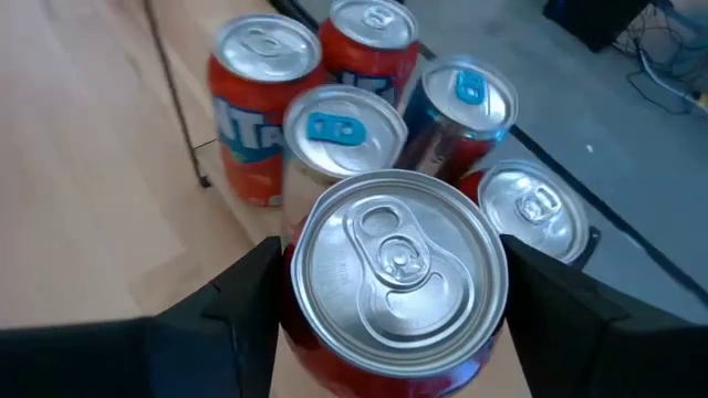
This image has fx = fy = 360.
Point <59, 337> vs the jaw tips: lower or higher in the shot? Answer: In the shot, point <59, 337> appears lower than the jaw tips.
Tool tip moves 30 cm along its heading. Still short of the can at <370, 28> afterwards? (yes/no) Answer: no
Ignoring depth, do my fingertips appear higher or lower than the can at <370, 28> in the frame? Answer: In the frame, the fingertips appear lower than the can at <370, 28>.
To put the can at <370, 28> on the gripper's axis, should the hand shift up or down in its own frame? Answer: Move the gripper up.
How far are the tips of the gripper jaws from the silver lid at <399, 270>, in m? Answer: 0.021 m, roughly.
